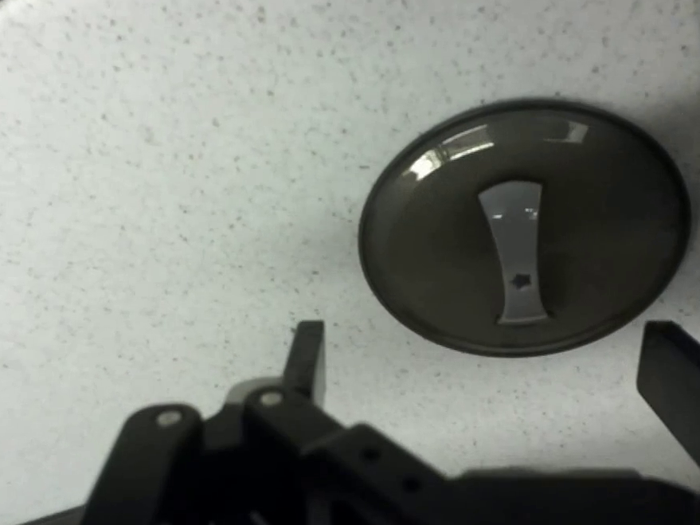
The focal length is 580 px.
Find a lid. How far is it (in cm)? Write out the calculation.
Location: (520, 233)
Opposite edges: (361, 228), (689, 228)
Size in pixels = 689 - 361 = 328 px
Real size ≈ 11.0 cm
Distance = focal length · real size / size in pixels = 580 · 11.0 / 328 = 19.5 cm
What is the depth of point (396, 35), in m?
0.168
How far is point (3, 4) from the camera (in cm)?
17.4
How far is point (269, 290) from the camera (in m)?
0.242
